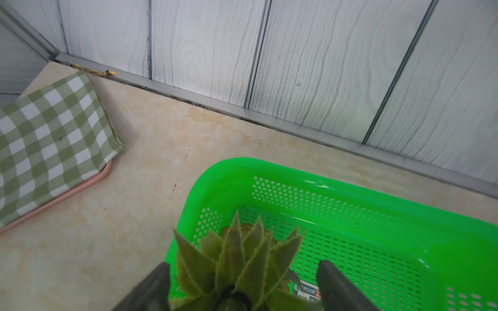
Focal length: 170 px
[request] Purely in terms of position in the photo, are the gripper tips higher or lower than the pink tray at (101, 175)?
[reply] lower
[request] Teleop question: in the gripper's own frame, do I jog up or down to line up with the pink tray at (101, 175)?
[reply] down
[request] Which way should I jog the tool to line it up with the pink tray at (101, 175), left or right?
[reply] left
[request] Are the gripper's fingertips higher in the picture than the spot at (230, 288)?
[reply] yes
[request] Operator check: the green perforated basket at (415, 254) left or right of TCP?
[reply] right
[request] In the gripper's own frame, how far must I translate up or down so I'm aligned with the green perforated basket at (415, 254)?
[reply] down: 12.8 cm
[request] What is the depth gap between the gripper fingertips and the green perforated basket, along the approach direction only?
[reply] 10.9 cm
